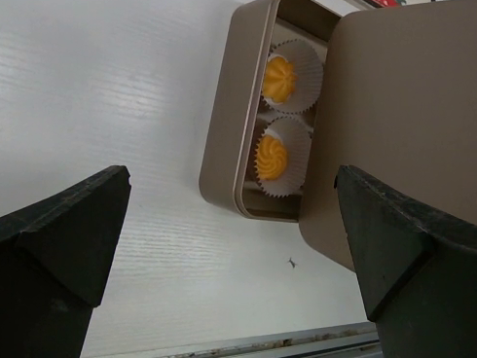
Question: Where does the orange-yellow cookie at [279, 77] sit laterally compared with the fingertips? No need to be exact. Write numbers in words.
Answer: thirty-seven millimetres to the right

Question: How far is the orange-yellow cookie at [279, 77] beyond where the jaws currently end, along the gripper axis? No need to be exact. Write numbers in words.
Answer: one hundred eighty-one millimetres

